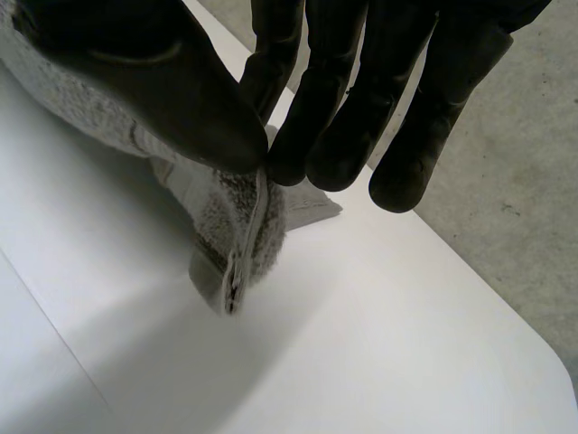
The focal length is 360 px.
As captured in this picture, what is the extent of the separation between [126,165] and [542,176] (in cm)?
54.6

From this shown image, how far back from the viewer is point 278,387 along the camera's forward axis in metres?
0.24

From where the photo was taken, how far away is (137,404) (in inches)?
7.24

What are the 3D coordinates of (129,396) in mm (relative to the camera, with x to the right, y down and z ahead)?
(-82, 95, 185)

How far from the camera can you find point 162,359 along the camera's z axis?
20.7 centimetres

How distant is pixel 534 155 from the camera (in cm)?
50.7

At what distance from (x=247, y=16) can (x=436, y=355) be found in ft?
2.17

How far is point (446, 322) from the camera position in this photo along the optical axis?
1.379 ft

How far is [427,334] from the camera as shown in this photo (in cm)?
37.8

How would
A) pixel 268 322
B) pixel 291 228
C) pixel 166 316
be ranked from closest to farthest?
pixel 166 316
pixel 268 322
pixel 291 228

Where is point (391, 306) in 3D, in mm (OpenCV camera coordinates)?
(112, 98, 375)

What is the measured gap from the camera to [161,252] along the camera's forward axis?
254 mm

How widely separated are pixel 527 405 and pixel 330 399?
298 mm

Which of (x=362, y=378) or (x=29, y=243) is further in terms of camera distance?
(x=362, y=378)

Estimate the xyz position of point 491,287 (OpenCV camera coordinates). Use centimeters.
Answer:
(34.0, 12.2, 58.3)

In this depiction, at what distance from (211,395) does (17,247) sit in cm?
14.2

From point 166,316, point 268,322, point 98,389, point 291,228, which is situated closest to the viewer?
point 98,389

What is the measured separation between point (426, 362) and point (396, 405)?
77 millimetres

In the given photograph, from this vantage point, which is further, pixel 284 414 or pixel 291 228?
pixel 291 228

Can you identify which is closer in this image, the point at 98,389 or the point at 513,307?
the point at 98,389

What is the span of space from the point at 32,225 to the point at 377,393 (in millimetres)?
274

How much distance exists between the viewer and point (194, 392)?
20.4 centimetres

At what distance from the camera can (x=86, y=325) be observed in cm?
19.6
